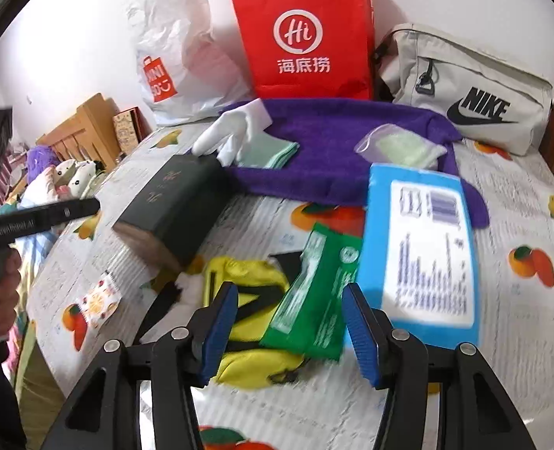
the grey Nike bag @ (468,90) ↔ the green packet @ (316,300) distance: 38.2cm.
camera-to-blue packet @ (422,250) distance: 13.6cm.
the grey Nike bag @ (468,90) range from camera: 23.8cm.
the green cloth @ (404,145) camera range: 25.0cm.
